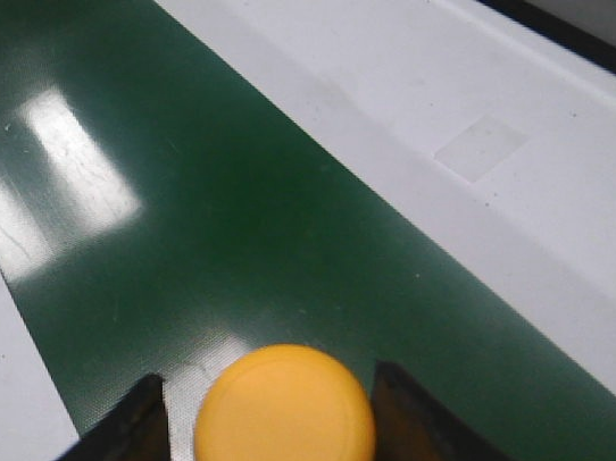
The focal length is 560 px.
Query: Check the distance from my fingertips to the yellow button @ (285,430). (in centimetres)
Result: 0.4 centimetres.
